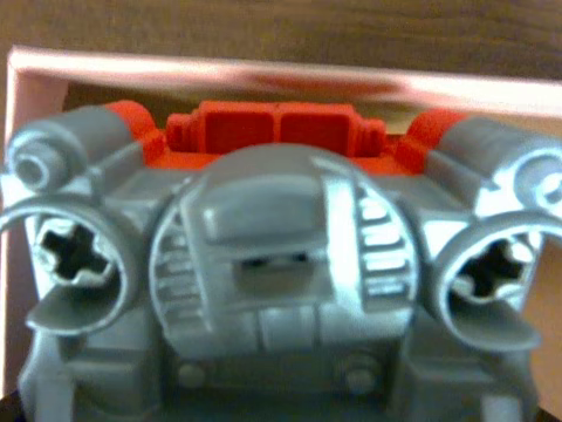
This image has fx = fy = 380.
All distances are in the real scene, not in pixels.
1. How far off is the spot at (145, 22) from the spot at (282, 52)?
Estimated: 6.5 cm.
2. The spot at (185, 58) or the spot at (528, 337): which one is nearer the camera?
the spot at (528, 337)
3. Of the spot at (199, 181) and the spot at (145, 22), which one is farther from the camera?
The spot at (145, 22) is the farther one.
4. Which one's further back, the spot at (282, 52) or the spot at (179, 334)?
Looks like the spot at (282, 52).
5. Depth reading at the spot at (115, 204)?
Roughly 6.1 cm.
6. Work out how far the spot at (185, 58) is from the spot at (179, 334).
They're about 13.9 cm apart.
